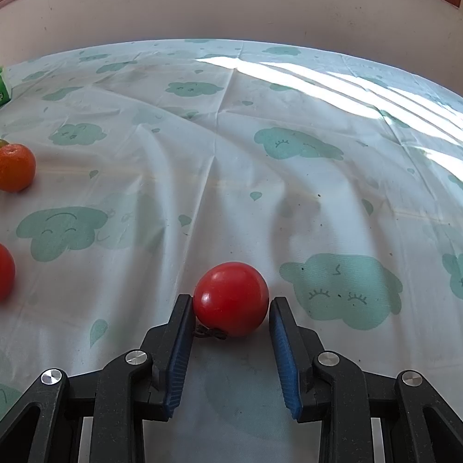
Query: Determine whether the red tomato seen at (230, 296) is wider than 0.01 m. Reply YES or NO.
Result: YES
